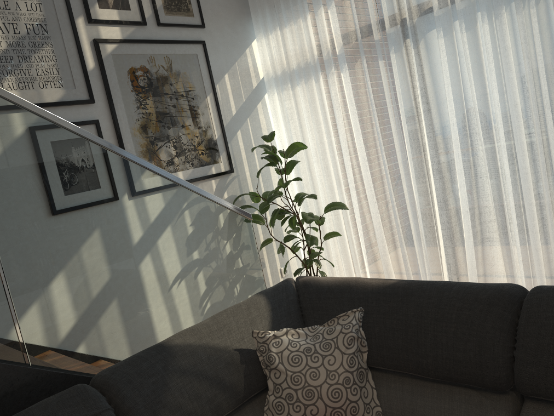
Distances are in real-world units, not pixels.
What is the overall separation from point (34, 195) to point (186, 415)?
0.85 m

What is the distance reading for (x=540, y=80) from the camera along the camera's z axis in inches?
102

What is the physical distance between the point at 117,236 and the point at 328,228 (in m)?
2.25

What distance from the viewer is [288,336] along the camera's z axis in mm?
1682

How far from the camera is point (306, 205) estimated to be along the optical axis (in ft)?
12.7

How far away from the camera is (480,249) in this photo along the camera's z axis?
308 centimetres

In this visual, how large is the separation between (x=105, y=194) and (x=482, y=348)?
134 centimetres

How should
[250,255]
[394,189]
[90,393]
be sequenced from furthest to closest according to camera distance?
1. [394,189]
2. [250,255]
3. [90,393]

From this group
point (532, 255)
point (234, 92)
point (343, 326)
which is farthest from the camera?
point (234, 92)

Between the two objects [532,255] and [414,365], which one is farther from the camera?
[532,255]

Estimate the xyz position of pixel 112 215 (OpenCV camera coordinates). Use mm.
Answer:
(-597, 28, 1760)

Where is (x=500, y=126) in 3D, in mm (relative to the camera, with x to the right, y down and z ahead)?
(1283, -469, 2795)

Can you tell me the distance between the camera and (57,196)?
1.63 meters

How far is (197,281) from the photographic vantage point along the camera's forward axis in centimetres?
200

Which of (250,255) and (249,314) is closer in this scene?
(249,314)

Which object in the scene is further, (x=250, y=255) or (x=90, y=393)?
(x=250, y=255)

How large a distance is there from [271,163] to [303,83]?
2.23ft

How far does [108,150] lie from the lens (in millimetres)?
1767

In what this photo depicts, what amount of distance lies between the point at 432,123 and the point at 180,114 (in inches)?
66.2

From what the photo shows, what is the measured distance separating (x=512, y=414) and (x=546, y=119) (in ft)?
5.95

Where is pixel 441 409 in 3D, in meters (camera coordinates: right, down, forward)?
(0.49, 0.61, 1.46)

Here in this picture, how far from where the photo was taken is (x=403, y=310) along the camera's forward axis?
163 centimetres

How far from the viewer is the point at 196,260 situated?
201 centimetres
